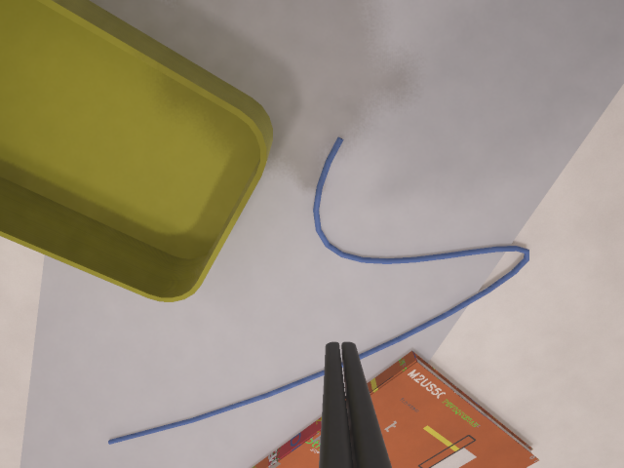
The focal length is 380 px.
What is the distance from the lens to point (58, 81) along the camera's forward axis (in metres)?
0.185

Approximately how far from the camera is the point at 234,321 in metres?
0.256

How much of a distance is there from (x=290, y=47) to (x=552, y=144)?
15.0 centimetres

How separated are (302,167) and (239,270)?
77mm

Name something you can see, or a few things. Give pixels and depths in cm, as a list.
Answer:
- tray [120,148]: 20.0 cm

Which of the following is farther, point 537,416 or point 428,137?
point 537,416

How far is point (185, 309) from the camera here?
250 mm

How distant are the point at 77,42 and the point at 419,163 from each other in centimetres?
17.9

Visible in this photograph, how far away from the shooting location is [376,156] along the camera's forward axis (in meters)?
0.209

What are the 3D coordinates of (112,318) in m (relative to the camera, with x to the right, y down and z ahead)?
(-0.131, 0.055, 0.252)

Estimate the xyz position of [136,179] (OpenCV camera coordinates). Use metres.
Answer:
(-0.095, -0.029, 0.208)

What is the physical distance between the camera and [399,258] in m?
0.235

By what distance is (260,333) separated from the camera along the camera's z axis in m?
0.261

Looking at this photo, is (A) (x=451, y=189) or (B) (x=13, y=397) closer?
(A) (x=451, y=189)

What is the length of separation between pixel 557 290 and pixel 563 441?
161mm

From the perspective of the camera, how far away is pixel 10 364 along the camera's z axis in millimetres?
269

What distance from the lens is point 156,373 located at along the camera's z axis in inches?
10.80
